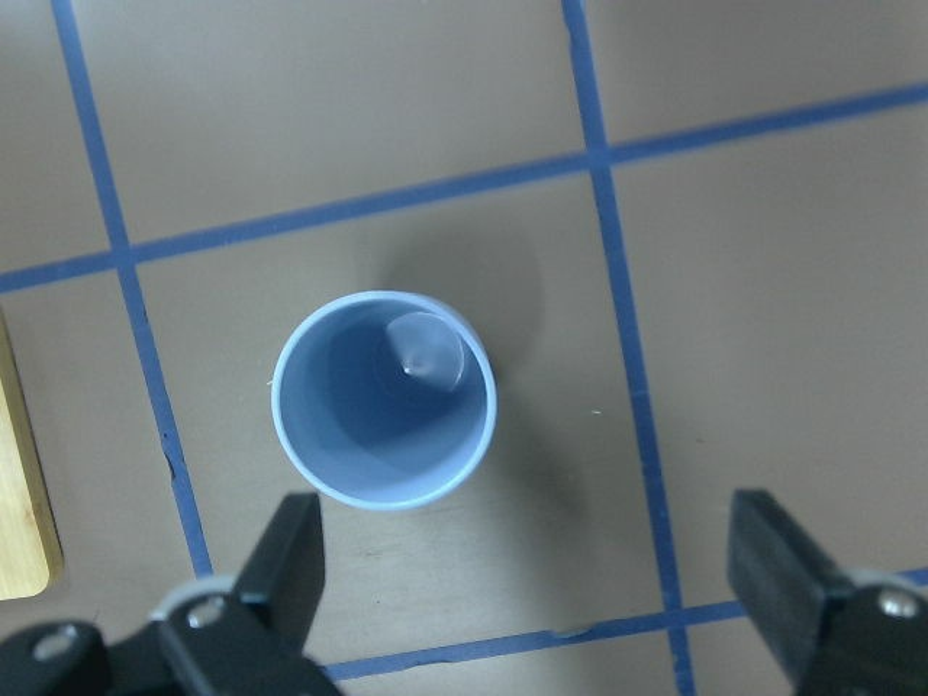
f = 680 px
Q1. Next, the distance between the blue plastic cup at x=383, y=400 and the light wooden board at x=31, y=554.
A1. It comes to 20.6 cm.

